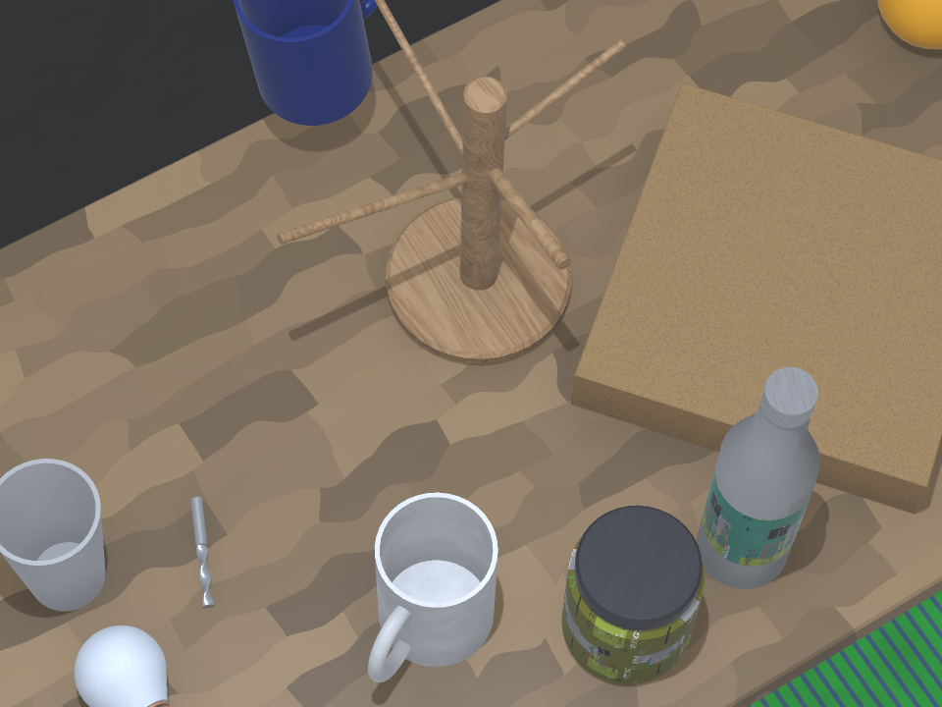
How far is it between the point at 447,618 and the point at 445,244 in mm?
307

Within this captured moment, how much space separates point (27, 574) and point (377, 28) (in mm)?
728

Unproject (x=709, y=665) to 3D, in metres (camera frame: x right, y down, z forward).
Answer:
(0.151, 0.197, 1.474)

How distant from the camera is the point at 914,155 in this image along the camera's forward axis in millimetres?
1593

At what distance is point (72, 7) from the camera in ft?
5.66

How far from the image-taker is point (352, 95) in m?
1.57

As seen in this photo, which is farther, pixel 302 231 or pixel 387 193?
pixel 387 193

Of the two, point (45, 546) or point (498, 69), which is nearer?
point (45, 546)

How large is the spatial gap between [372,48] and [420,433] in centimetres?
55.9

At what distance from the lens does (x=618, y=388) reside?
59.47 inches

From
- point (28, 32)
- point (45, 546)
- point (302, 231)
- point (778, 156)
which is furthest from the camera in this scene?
point (28, 32)

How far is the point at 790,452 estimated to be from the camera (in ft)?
4.41

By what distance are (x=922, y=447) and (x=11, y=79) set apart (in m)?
0.74

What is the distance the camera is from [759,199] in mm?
1575

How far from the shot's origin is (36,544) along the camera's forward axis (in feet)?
4.87

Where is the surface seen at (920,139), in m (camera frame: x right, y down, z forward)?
(0.320, -0.152, 1.652)

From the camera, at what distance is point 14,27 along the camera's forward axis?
170.5 cm

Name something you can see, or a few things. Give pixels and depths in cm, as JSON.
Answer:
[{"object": "jar", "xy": [632, 594], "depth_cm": 138.0}]
